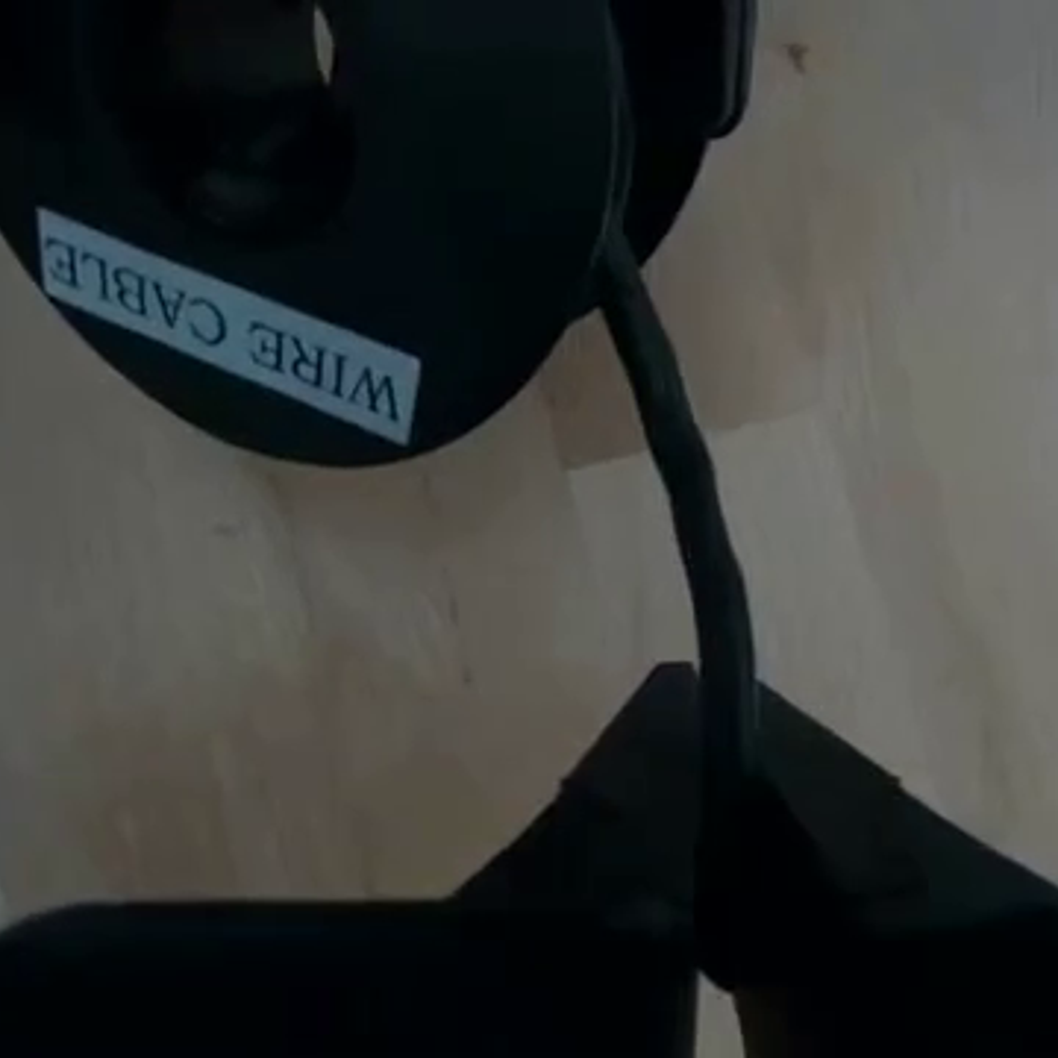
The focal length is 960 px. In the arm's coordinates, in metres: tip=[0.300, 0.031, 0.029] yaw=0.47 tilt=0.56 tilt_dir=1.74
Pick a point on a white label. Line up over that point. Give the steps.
White label: at (321, 365)
Spot straight below the gripper: (634, 699)
Gap right in the picture ~ -0.041 m
Gap up in the picture ~ 0.028 m
Picture right, in the arm's axes = (cos(yaw), sin(yaw)) = (cos(0.47), sin(0.47)) = (0.892, 0.453)
Picture up, in the arm's axes = (-sin(yaw), cos(yaw)) = (-0.453, 0.892)
Move = gap right * picture right + gap up * picture up = -0.041 * (0.892, 0.453) + 0.028 * (-0.453, 0.892) = (-0.049, 0.006) m
New position = tip + move = (0.300, 0.031) + (-0.049, 0.006) = (0.251, 0.037) m
Length of the move = sqrt((-0.049)**2 + 0.006**2) = 0.049 m
Lined up before moving (within 0.02 m)? 0.049 >= 0.02, so no
